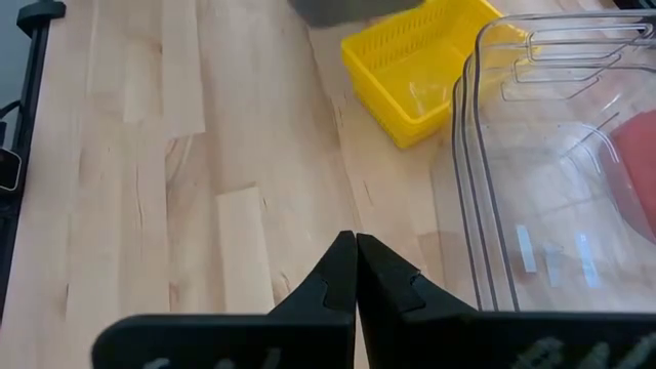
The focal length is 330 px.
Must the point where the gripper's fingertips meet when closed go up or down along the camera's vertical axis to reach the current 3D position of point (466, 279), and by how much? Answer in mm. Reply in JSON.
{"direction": "down", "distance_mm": 63}

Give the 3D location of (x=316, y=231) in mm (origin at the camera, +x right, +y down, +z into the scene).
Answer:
(-9, 42, 313)

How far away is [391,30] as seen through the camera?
1.120 feet

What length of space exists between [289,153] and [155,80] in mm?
195

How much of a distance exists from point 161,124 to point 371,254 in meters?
0.353

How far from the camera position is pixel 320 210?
32.1 cm

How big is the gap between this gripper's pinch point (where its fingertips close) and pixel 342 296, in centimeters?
4.6

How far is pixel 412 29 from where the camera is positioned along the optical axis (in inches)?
14.05

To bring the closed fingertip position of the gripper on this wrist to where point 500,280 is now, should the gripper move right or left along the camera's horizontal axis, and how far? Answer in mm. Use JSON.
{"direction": "right", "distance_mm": 88}

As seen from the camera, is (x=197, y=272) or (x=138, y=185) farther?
(x=138, y=185)

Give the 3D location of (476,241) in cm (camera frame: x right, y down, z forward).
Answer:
(9.2, 3.4, 20.4)

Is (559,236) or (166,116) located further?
(166,116)

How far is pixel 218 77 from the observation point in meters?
0.393

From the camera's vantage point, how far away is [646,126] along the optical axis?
12.70 inches

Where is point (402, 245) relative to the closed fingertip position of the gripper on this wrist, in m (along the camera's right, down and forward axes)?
(0.060, 0.035, 0.196)

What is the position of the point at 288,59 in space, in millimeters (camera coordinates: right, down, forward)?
(-45, -153, 401)

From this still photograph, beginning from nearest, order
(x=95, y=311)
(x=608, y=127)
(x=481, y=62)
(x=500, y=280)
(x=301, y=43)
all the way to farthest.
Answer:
(x=500, y=280), (x=481, y=62), (x=95, y=311), (x=608, y=127), (x=301, y=43)

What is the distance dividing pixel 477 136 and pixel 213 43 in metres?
0.347

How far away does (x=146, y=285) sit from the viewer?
0.976 feet

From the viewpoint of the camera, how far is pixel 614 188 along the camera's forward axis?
1.044ft

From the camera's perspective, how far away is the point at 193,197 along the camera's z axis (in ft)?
1.087

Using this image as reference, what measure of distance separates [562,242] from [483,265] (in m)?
0.163

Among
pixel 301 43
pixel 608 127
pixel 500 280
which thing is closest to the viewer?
pixel 500 280

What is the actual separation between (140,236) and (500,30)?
345 millimetres

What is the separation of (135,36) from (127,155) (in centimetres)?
17.9

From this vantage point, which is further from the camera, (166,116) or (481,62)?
(166,116)

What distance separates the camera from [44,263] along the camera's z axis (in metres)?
0.308
